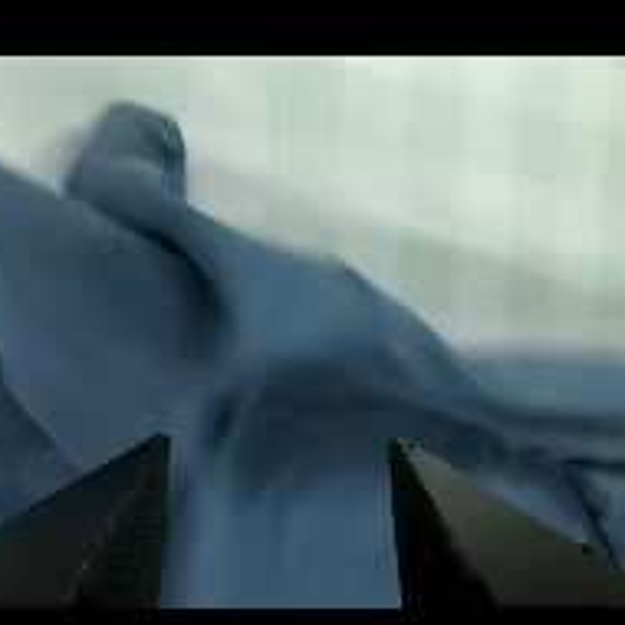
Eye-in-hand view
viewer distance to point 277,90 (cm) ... 34.0
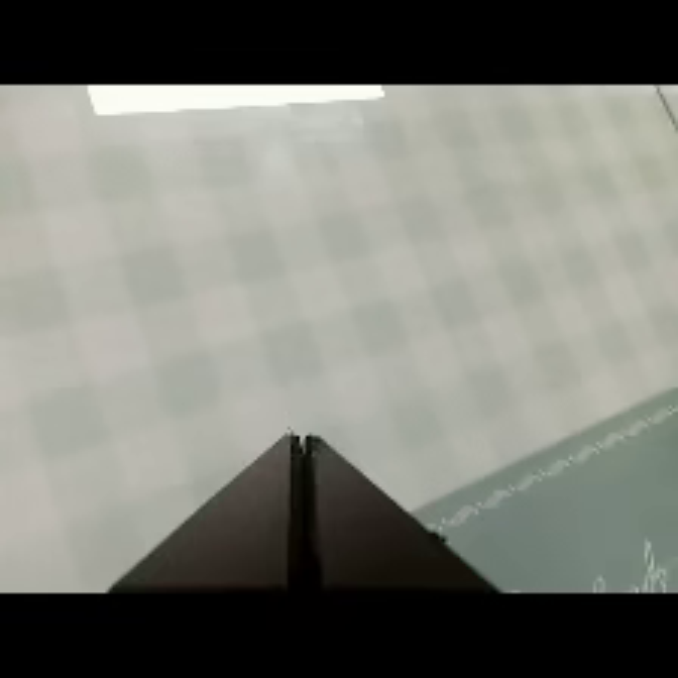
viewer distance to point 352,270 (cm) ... 53.3
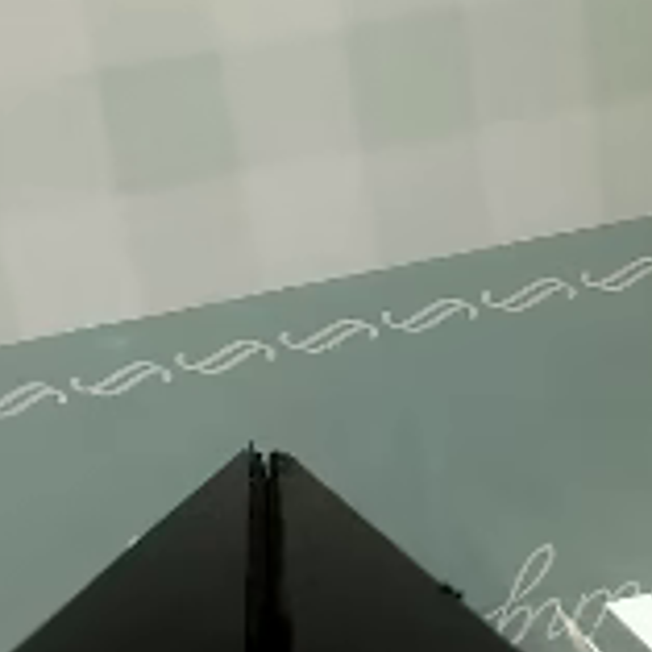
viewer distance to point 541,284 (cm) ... 34.0
